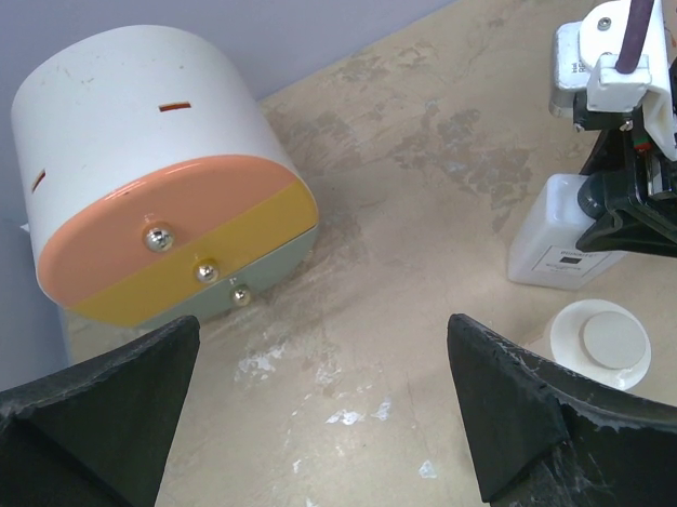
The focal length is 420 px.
In this image, the depth of the surface at (x=324, y=265) is roughly fifty-one centimetres.
In this image, the depth of the surface at (x=646, y=161) is roughly twenty-two centimetres.
In this image, the depth of the surface at (x=94, y=199) is roughly twenty-eight centimetres.
In this image, the depth of the surface at (x=528, y=51) is roughly fifty-six centimetres.
In this image, the depth of the surface at (x=198, y=425) is roughly forty-seven centimetres.
In this image, the depth of the surface at (x=587, y=26) is roughly nineteen centimetres.
